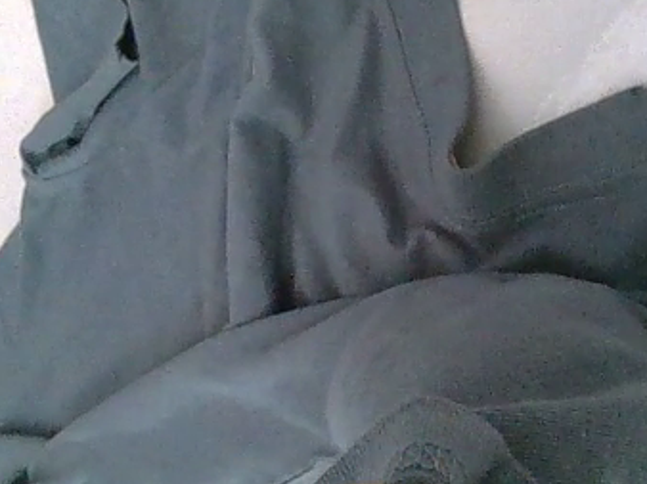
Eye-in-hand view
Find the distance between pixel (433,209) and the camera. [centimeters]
28.8 centimeters
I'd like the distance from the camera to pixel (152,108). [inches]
14.8 inches
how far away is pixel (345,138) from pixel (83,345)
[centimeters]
23.9 centimeters
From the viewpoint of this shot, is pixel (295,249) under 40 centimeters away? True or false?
True
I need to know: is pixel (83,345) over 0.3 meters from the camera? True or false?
True
